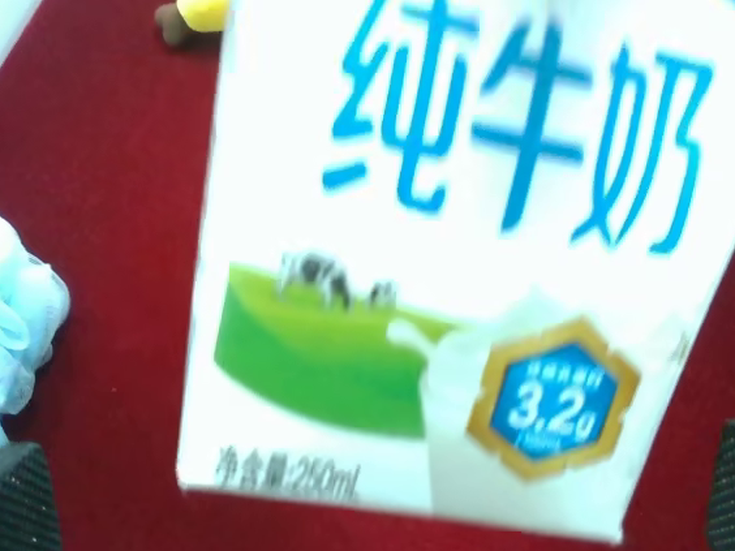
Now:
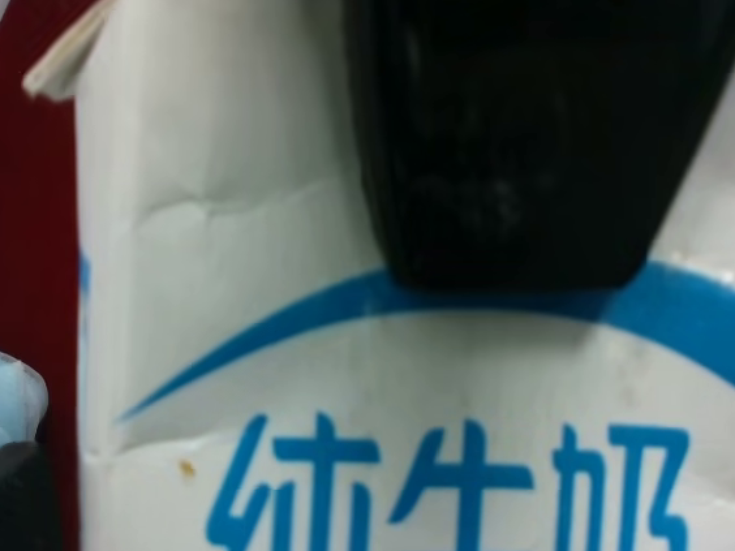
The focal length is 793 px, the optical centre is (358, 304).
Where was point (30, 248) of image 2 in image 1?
[70, 167]
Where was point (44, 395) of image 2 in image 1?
[66, 302]
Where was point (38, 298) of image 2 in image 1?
[71, 215]
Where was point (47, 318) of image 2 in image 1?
[77, 234]
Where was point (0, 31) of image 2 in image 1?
out of view
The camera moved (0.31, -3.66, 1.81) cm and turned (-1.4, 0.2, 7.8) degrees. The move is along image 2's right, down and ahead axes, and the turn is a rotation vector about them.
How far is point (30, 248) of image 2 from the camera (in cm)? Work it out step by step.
Same point in image 1: (70, 167)
Lens distortion: small
With the camera's turn undone = (70, 167) rotated by (1.4, -0.2, -7.8) degrees = (48, 188)
Shift in y = 188 - 248 = -60 px
Pixels from centre = 188 - 304 = -116 px
Depth = (focal length * move down - pixels from centre * move ahead) / shift = (793 * (-3.66) - (-116) * 1.81) / (-60) = (-2902.38 - (-209.96)) / (-60) = -2692.42 / (-60) = 44.9 cm
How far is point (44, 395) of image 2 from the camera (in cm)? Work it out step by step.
Same point in image 1: (66, 302)
Lens distortion: small
With the camera's turn undone = (66, 302) rotated by (1.4, -0.2, -7.8) degrees = (64, 323)
Shift in y = 323 - 395 = -72 px
Pixels from centre = 323 - 304 = 19 px
Depth = (focal length * move down - pixels from centre * move ahead) / shift = (793 * (-3.66) - 19 * 1.81) / (-72) = (-2902.38 - 34.39) / (-72) = -2936.77 / (-72) = 40.8 cm
